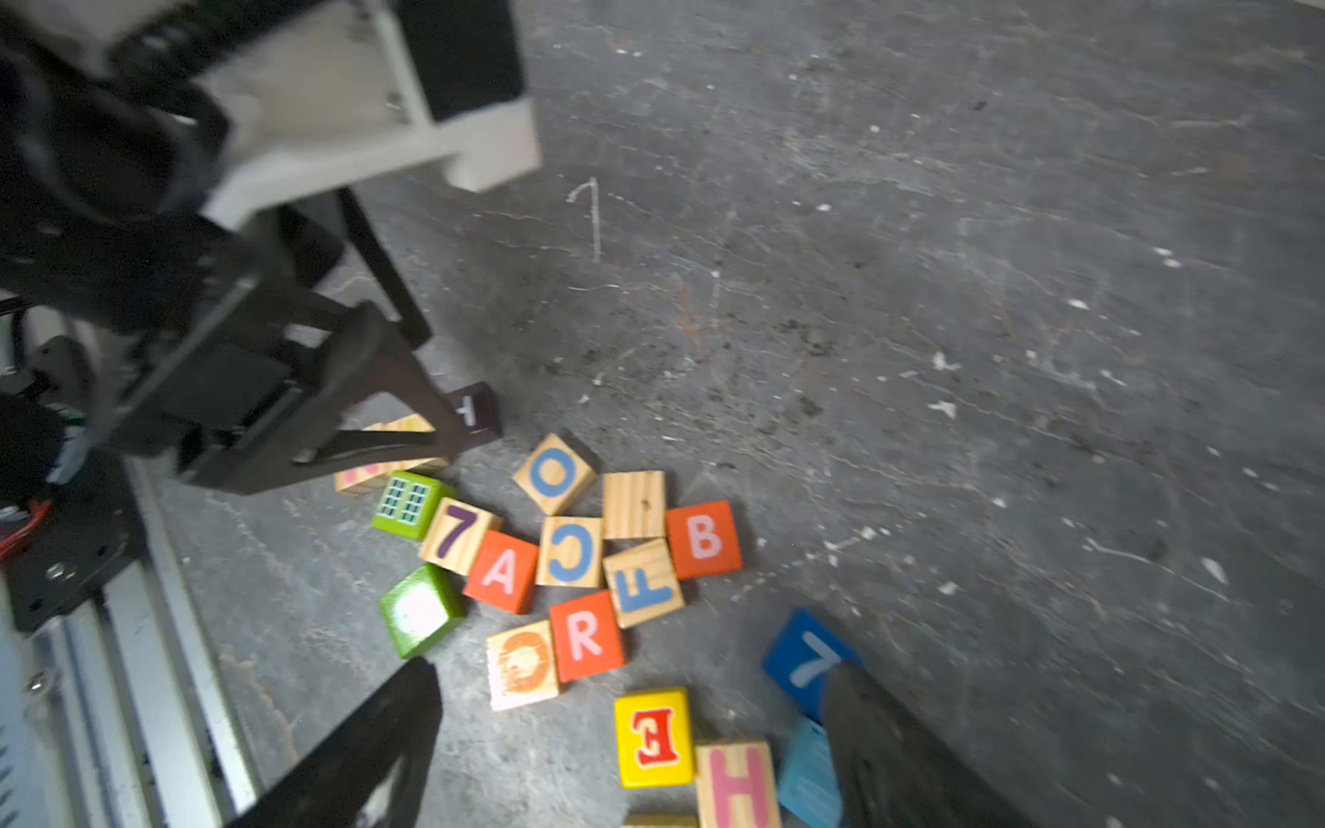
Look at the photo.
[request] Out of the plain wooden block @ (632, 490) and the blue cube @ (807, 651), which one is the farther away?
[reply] plain wooden block
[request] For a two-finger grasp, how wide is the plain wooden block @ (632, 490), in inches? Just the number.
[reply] 1.2
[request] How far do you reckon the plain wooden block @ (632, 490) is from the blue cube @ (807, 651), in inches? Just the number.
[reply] 3.9
